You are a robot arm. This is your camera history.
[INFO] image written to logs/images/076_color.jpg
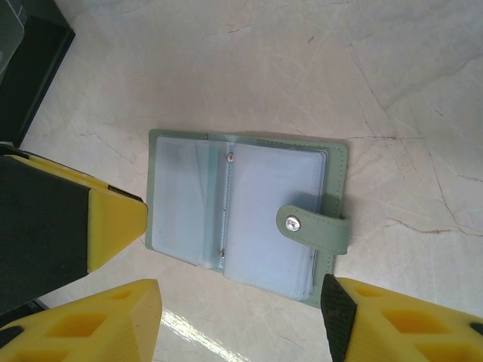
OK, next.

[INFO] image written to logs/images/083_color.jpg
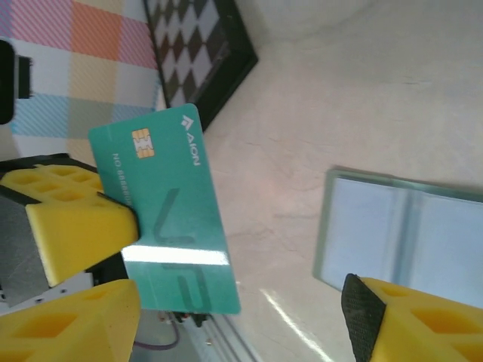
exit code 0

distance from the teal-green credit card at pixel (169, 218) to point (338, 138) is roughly 19 centimetres
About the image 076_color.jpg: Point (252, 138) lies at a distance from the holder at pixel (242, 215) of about 5 centimetres.
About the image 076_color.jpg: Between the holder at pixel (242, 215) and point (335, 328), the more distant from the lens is the holder at pixel (242, 215).
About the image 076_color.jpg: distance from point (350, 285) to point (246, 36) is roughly 17 centimetres
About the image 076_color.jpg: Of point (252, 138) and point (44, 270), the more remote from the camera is point (252, 138).
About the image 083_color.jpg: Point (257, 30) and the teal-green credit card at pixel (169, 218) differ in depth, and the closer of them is the teal-green credit card at pixel (169, 218).
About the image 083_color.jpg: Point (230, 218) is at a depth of 41 centimetres.
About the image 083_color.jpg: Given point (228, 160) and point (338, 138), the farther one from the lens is point (228, 160).
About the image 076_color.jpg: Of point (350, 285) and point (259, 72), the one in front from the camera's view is point (350, 285).
